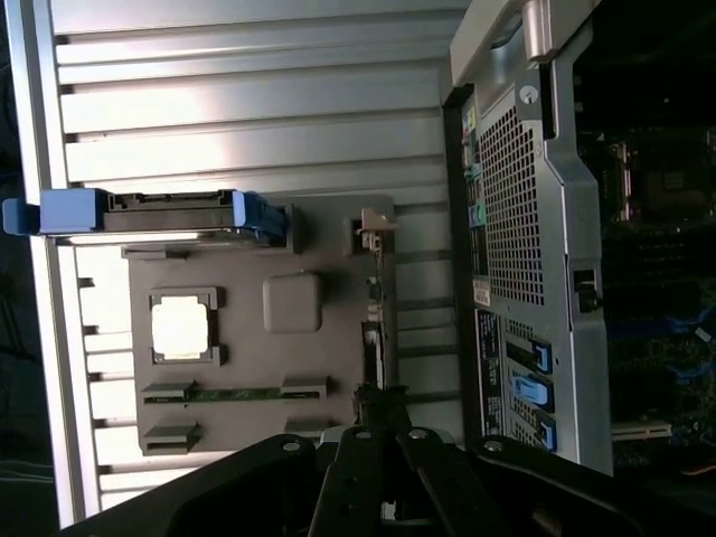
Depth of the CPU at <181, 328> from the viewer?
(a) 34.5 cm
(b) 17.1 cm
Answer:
a
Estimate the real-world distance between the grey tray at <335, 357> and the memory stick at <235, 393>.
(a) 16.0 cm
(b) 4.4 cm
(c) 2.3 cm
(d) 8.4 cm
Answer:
d
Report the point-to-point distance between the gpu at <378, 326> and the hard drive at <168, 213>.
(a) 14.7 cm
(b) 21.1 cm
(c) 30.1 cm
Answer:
a
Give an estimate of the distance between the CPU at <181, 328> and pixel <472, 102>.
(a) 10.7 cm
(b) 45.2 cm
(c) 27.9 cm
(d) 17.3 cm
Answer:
c
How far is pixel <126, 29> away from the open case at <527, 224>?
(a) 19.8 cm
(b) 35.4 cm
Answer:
b
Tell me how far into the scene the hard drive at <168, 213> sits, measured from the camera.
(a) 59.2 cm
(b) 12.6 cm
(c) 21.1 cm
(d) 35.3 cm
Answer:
c
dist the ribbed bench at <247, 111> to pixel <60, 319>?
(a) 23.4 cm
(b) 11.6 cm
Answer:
a
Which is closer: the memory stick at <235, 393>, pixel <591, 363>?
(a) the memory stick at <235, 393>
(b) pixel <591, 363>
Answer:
b
